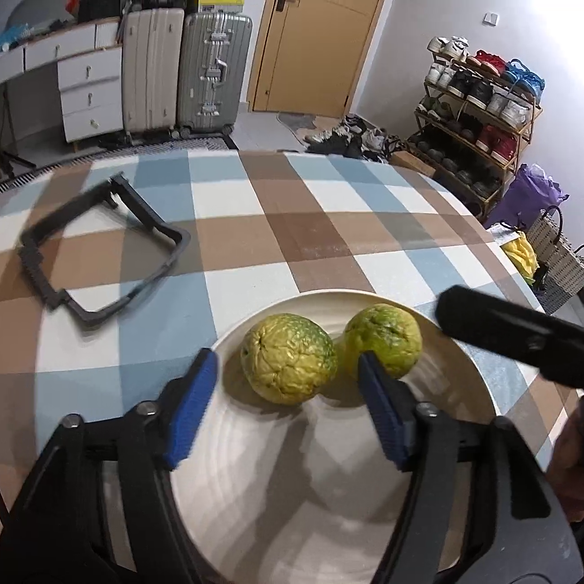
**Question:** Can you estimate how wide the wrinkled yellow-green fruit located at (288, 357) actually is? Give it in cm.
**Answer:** 4.2 centimetres

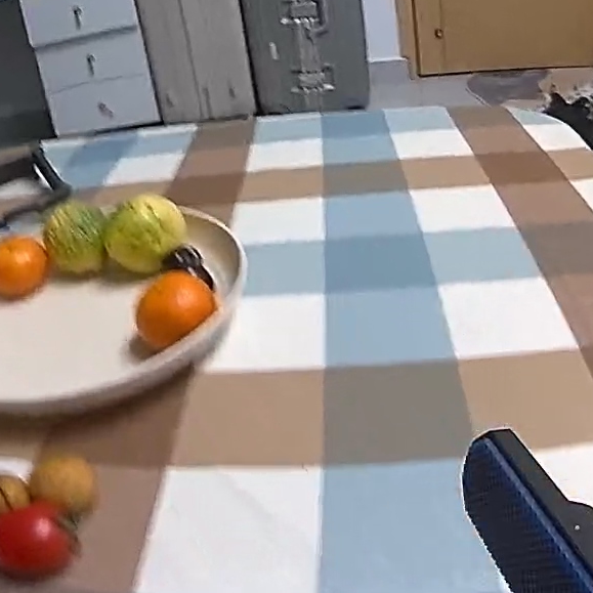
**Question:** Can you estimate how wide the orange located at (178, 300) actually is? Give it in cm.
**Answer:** 4.0 centimetres

